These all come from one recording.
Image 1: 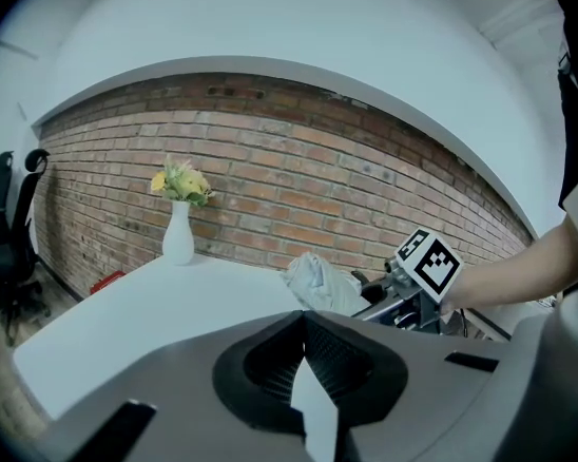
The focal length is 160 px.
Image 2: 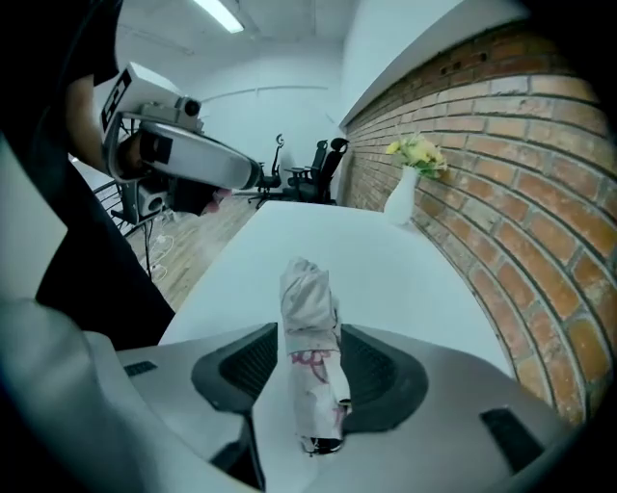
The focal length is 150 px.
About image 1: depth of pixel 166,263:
17.3 in
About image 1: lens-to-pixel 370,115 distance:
18.9 in
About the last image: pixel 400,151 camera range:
14.3 in
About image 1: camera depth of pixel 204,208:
21.2 in
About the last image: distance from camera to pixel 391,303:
8.6 in
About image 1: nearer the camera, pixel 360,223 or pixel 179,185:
pixel 179,185
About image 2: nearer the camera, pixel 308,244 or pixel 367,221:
pixel 308,244
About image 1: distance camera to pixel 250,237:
22.0 in
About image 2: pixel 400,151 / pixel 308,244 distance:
16.4 in
